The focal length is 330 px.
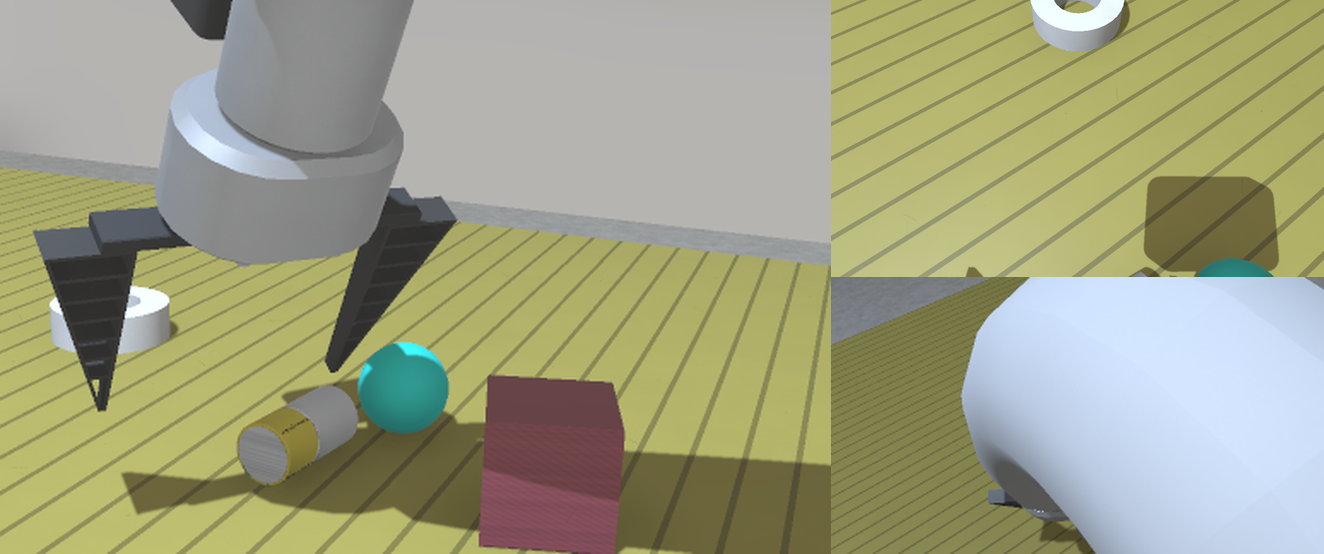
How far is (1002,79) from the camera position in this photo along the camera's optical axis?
0.213m

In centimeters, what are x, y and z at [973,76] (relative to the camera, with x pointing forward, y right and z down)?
(21.3, -6.7, -4.0)

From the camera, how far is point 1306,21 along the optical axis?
0.240m

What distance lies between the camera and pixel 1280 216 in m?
0.179

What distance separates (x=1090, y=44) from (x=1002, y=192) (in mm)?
110

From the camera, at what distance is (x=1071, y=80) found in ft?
0.700

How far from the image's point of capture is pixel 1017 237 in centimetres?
17.1

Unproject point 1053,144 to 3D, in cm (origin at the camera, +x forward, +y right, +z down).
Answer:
(19.4, -1.4, 0.4)

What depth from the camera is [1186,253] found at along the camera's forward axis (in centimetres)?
17.0

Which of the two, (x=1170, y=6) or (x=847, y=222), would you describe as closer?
(x=847, y=222)

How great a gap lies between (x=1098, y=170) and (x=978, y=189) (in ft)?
0.221

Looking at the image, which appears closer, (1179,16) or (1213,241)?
(1213,241)

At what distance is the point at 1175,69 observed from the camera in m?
0.219

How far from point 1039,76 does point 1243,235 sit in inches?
5.88

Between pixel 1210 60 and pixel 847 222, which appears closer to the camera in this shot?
pixel 847 222

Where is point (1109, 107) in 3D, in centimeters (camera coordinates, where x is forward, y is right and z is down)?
(20.6, 1.9, -1.9)

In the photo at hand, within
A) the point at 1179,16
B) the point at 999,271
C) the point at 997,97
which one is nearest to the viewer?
the point at 999,271

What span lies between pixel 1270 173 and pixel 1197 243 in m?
0.061

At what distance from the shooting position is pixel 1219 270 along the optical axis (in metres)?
0.139

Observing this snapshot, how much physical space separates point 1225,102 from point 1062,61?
0.107 meters

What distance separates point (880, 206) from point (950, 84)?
8.1 cm

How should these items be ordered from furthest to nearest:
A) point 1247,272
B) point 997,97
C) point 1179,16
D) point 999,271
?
1. point 1179,16
2. point 997,97
3. point 999,271
4. point 1247,272

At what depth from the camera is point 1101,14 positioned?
0.699 feet
